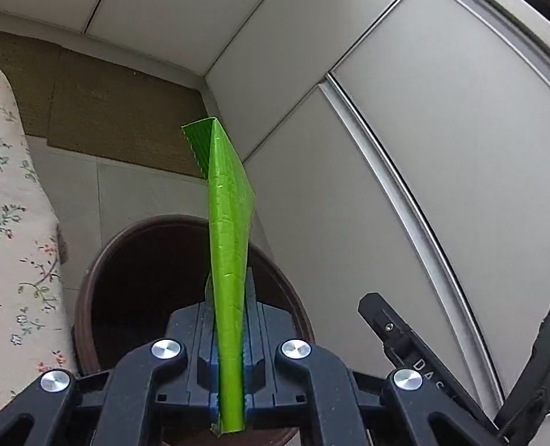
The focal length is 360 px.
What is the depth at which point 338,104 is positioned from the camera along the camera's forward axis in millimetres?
667

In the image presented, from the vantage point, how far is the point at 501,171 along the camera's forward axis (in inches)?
17.42

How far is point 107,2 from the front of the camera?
0.706 metres

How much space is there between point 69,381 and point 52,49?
3.346 feet

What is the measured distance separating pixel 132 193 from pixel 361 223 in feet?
1.550

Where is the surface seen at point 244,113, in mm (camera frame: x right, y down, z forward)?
(-76, -279, 877)

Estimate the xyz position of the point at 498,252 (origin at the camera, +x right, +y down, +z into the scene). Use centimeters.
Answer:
(32.3, 4.8, 43.7)

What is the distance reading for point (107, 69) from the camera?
870 millimetres

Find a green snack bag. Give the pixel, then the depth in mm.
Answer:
(228,215), 103 mm

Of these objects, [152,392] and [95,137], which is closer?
[152,392]

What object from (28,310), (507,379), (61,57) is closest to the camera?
(28,310)

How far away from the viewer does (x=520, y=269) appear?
0.410 meters

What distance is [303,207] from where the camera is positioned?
0.711 metres

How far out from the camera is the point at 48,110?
65.7 cm

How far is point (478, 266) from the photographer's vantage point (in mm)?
458

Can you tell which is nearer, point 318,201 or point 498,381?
point 498,381

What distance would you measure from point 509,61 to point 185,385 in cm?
60.0

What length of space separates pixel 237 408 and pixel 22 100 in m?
0.835

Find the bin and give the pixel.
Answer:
(99, 289)
